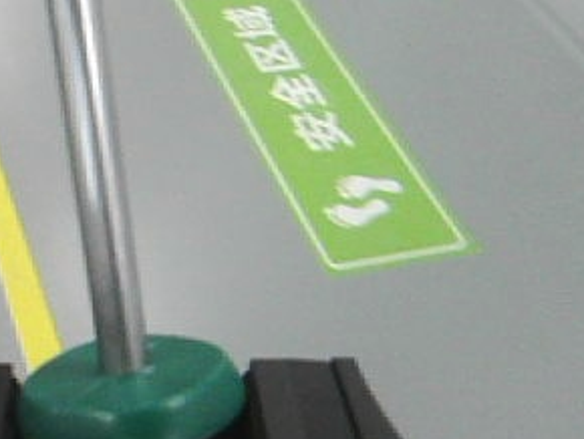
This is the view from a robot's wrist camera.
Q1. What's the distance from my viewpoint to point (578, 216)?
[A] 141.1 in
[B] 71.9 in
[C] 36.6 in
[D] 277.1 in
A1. B

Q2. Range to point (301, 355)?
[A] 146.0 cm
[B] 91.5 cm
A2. A

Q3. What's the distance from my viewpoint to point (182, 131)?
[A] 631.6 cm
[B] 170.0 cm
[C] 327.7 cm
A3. B

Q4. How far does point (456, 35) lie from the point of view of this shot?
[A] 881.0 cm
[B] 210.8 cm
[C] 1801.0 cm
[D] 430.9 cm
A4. B

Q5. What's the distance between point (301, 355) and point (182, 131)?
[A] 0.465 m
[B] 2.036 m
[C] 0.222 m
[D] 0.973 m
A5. A

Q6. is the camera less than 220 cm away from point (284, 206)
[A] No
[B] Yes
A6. B

